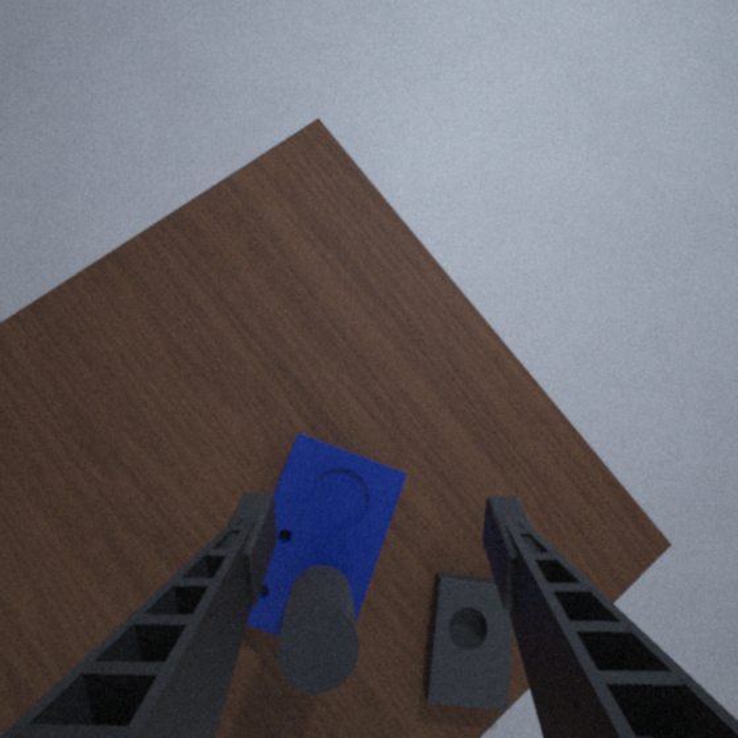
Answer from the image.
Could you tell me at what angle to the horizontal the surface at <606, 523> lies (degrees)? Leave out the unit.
0
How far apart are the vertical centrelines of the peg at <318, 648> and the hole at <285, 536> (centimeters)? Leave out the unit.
4
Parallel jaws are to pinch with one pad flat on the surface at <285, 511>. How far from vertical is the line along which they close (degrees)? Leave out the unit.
0
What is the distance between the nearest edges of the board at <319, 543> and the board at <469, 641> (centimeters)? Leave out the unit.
4
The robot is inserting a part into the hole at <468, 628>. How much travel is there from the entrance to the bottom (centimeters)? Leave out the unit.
1
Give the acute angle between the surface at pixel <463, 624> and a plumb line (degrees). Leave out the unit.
90
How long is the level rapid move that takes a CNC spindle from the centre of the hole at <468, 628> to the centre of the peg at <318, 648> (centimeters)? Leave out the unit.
9
